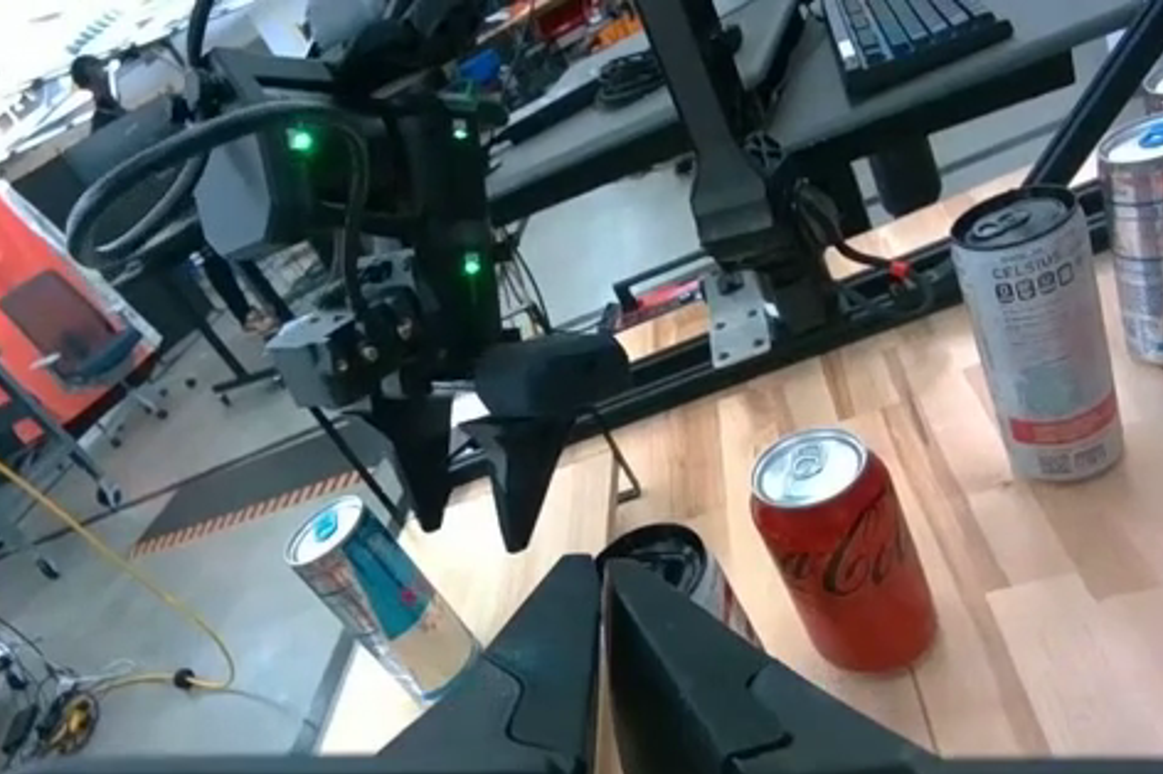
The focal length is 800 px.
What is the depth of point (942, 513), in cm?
46.6
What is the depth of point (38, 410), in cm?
427.7
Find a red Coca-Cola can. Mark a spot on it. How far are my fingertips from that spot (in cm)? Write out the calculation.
Where the fingertips would meet: at (600, 590), depth ≈ 11.0 cm
Red Coca-Cola can: at (841, 548), depth ≈ 36.1 cm
Forward = object depth - fingertip depth = 36.1 - 11.0 = 25.1 cm
Right of the fingertips ≈ 13.3 cm
Down from the fingertips ≈ 2.5 cm
Total distance = √(forward² + right² + down²) = √(25.1² + 13.3² + 2.5²) = 28.5 cm
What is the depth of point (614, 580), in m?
0.096
